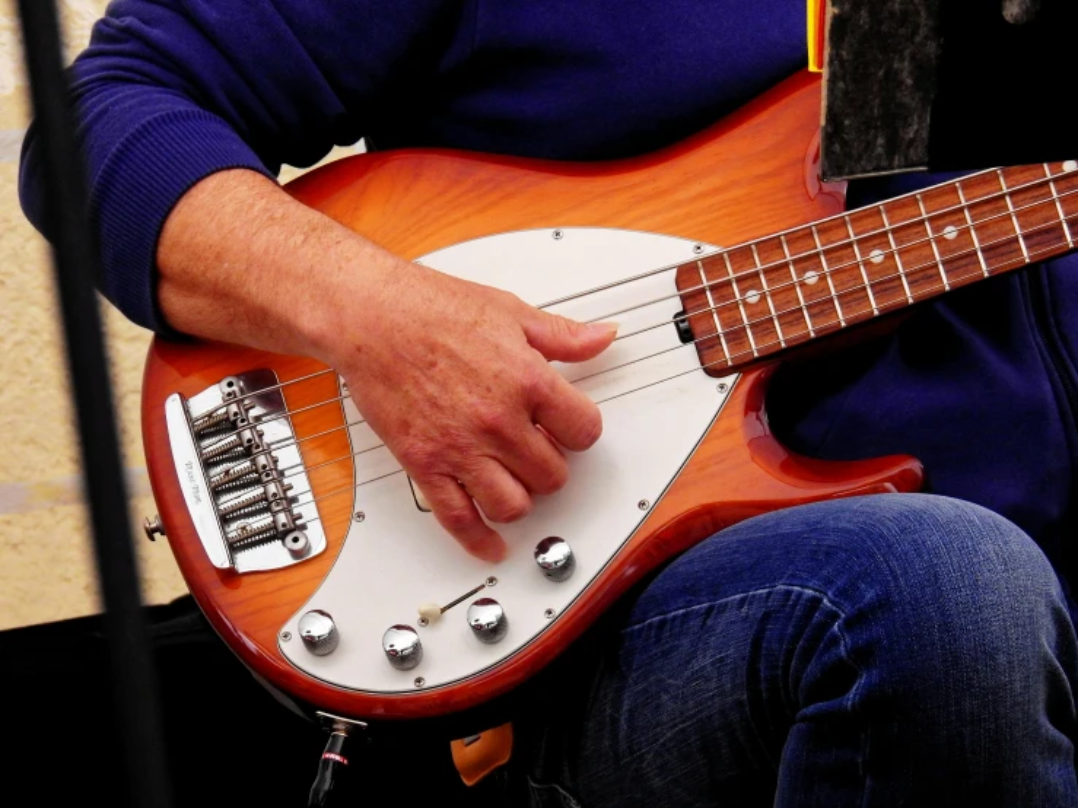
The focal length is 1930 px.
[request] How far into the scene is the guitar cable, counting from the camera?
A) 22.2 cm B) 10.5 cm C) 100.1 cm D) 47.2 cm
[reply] C)
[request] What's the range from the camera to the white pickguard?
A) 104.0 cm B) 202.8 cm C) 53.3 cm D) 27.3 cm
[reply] A)
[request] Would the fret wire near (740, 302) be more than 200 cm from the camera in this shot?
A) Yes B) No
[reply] B)
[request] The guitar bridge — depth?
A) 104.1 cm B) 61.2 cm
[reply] A)
